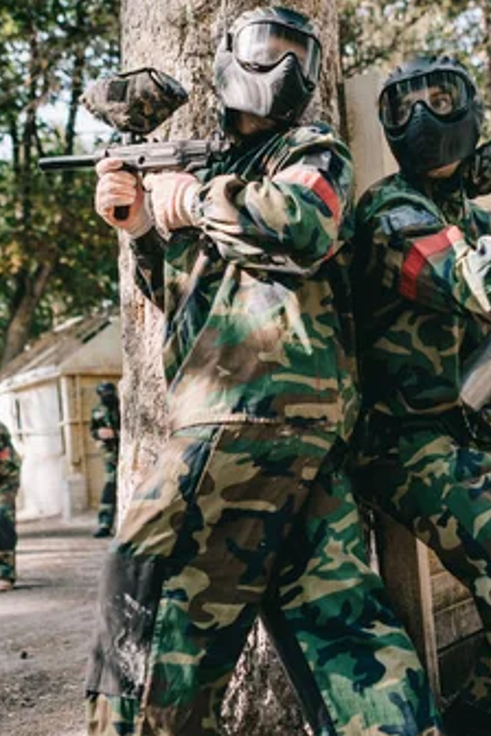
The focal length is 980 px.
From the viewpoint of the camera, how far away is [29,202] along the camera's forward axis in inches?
828

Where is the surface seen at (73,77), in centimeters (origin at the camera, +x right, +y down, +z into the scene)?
(-320, -543, 1910)

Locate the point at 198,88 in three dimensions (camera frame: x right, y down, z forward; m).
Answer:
(-0.16, -1.00, 3.61)

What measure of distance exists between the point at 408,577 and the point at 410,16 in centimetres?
1670

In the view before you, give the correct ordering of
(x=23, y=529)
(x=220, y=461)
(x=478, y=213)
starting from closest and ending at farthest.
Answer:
(x=220, y=461) → (x=478, y=213) → (x=23, y=529)

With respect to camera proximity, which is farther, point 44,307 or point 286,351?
point 44,307

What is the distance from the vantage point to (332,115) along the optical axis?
3.70 m

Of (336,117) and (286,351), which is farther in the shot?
(336,117)

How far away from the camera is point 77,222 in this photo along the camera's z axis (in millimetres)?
20870

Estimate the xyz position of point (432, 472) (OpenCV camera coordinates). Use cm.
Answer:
(55, 31, 286)

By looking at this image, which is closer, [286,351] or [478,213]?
[286,351]

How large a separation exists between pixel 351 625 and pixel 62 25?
58.0ft

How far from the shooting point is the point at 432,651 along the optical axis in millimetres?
3560

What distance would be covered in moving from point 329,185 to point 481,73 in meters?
18.1

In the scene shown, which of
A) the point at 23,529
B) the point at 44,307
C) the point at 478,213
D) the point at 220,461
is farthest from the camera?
the point at 44,307

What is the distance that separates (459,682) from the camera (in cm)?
406

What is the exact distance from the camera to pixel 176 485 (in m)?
2.64

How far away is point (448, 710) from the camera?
3.51 metres

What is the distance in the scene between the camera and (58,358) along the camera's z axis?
19.1m

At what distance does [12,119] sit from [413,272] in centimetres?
1819

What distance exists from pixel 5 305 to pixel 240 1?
27.9 metres

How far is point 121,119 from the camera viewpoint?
3.10 m

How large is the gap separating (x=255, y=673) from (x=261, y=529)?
1050 millimetres
